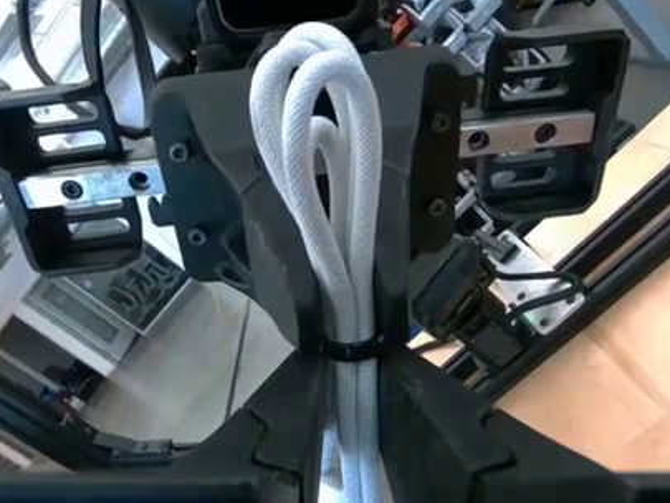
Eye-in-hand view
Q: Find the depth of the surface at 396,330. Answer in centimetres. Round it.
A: It's 10 centimetres away.
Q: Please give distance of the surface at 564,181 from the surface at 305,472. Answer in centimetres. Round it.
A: Best guess: 15 centimetres.
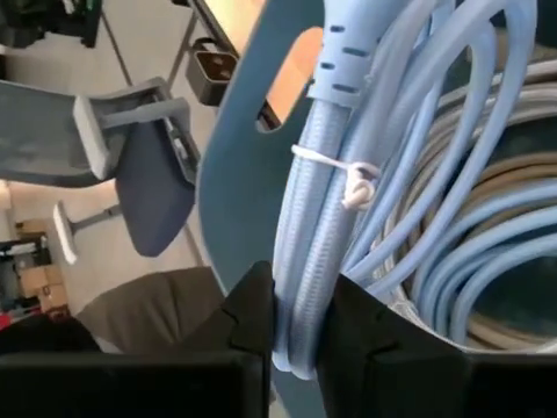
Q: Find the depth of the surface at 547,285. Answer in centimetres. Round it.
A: It's 18 centimetres away.
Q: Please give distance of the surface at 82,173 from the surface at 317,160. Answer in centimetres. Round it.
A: Best guess: 163 centimetres.
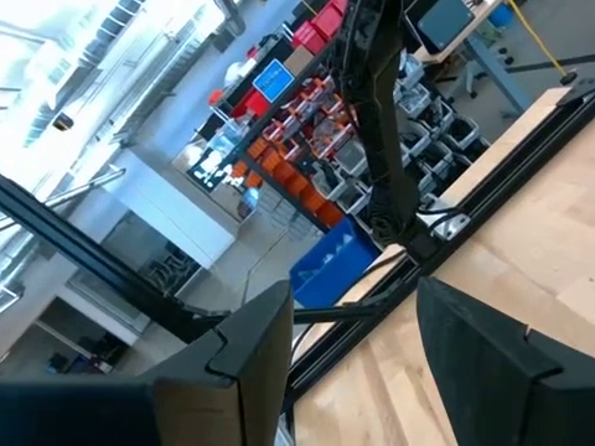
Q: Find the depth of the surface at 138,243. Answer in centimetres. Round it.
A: It's 539 centimetres away.
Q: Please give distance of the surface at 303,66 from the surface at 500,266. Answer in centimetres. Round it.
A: Best guess: 195 centimetres.
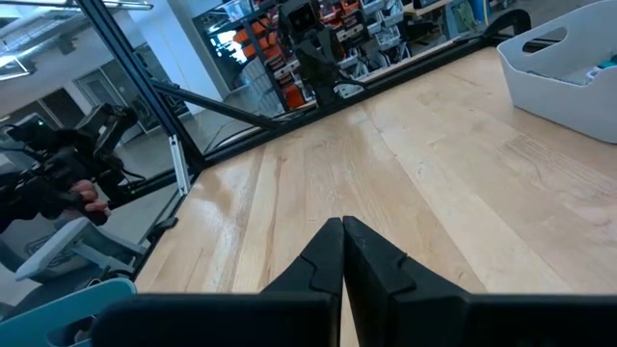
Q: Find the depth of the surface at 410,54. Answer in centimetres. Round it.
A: It's 219 centimetres away.
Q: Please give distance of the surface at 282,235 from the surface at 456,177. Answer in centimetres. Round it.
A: Best guess: 22 centimetres.
